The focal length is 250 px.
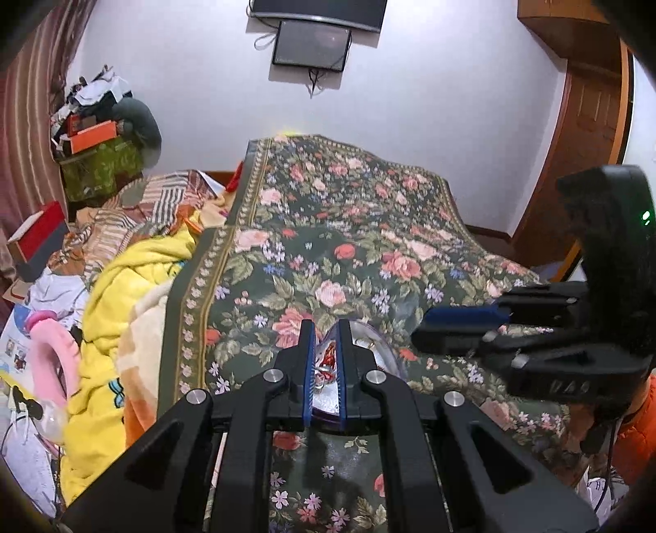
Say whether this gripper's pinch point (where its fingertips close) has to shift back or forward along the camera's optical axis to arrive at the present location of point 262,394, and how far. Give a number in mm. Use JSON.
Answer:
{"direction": "back", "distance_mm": 62}

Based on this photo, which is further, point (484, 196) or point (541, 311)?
point (484, 196)

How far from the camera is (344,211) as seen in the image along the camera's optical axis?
1.889 feet

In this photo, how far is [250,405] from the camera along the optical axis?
0.209ft

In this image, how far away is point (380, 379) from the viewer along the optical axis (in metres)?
0.076

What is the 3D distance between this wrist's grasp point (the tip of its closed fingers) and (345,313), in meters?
0.145

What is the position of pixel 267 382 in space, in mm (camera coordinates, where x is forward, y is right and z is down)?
(74, -20, 39)

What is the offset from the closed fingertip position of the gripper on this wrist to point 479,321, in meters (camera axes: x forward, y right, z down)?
(0.009, 0.097, 0.002)

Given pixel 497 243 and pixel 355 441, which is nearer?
pixel 355 441

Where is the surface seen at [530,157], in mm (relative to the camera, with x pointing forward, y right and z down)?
(1526, 1765, -938)

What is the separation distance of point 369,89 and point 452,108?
59.2 cm

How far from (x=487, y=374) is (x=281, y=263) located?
0.292 meters

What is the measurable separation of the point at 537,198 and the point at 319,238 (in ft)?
7.447

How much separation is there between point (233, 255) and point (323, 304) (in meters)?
0.135

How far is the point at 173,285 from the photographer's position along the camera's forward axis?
259 millimetres

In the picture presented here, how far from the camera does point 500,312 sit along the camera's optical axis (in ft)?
0.436

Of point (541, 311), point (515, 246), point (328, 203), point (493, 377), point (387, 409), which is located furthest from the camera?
point (515, 246)

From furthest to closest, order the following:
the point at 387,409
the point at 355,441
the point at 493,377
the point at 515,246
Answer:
the point at 515,246
the point at 493,377
the point at 355,441
the point at 387,409

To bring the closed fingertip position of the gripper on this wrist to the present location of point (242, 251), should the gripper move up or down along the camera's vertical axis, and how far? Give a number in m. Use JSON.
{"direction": "up", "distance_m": 0.052}

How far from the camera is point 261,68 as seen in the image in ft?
3.522

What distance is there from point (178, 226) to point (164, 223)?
60 millimetres

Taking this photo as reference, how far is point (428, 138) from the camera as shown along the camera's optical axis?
4.766 ft

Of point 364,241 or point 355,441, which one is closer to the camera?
point 355,441

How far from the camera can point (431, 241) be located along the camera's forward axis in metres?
0.483

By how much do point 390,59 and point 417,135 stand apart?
54.4cm

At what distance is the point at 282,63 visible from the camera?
1.026 metres

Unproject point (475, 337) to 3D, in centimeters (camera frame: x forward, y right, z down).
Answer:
(11.4, 7.8, 3.9)
